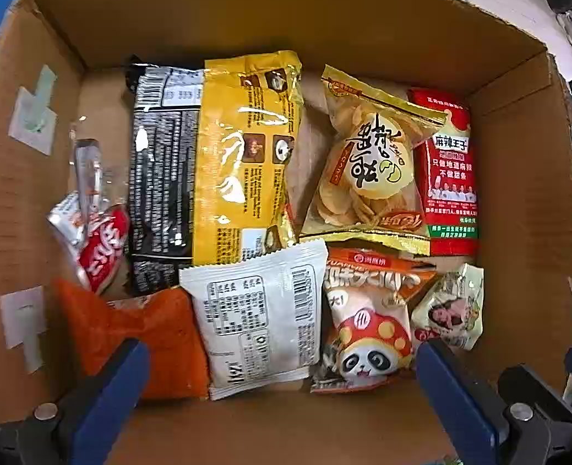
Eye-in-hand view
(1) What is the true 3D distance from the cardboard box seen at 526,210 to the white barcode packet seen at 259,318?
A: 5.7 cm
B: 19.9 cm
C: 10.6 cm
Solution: B
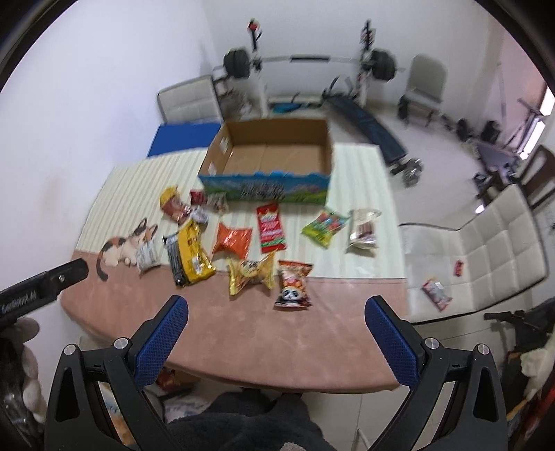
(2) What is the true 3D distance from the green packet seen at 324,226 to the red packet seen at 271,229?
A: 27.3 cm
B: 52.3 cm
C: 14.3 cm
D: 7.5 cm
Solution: C
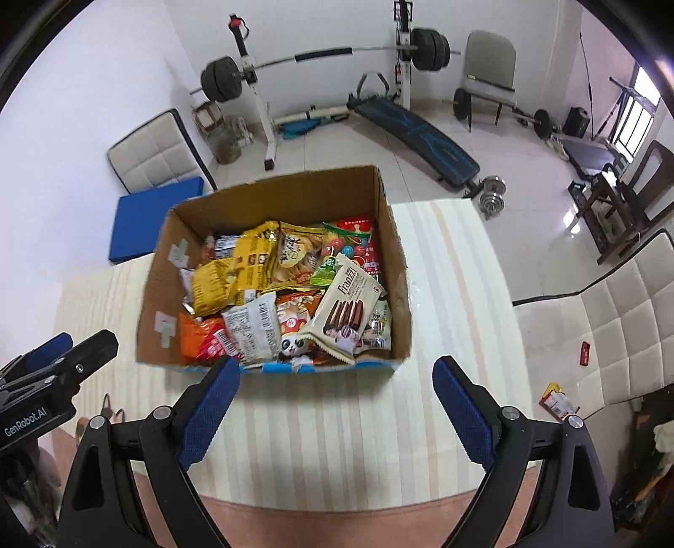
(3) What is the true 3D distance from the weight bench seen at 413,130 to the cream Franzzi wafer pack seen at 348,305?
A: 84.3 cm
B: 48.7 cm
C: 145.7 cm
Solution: C
